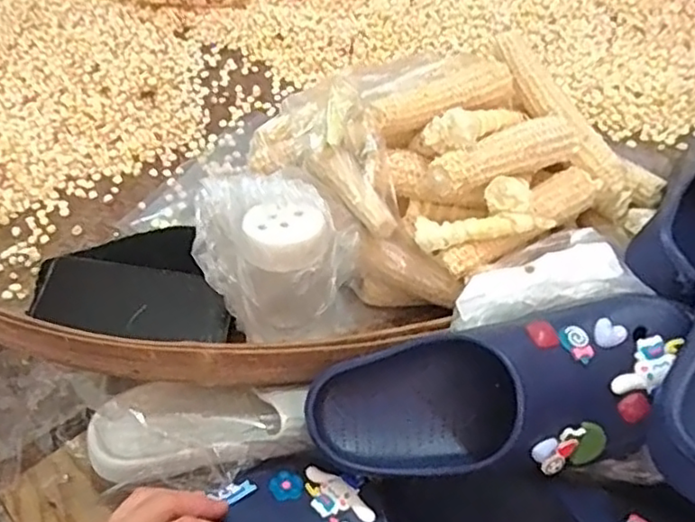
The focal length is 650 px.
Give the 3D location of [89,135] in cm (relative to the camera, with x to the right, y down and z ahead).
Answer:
(-30.5, -14.9, 74.3)

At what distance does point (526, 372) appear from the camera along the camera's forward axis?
43.1 centimetres

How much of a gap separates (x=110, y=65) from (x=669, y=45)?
0.731 meters

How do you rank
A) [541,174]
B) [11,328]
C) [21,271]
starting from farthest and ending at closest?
[21,271] > [541,174] > [11,328]

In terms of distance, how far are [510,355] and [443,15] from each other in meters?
0.640

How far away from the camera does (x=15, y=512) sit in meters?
0.515

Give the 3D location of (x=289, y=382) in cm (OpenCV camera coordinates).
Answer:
(-4.6, 9.6, 51.5)

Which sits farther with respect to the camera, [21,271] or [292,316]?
[21,271]

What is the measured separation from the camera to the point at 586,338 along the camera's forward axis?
43.9cm

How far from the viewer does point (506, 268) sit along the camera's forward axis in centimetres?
52.2

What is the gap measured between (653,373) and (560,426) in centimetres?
7.0

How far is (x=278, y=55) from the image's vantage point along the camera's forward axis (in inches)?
33.51

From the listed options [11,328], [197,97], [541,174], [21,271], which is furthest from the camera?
[197,97]

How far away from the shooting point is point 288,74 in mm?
847

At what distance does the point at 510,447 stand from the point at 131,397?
303 millimetres

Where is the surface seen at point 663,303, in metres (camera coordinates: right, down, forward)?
(0.210, 0.028, 0.467)

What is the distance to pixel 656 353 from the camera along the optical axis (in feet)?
1.463

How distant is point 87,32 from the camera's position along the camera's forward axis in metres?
0.867

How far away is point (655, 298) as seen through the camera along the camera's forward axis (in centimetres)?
47.3

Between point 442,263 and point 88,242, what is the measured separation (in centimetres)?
36.5

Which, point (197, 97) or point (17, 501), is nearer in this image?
point (17, 501)

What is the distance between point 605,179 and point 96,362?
1.457 ft

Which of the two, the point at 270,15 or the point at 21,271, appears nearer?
the point at 21,271
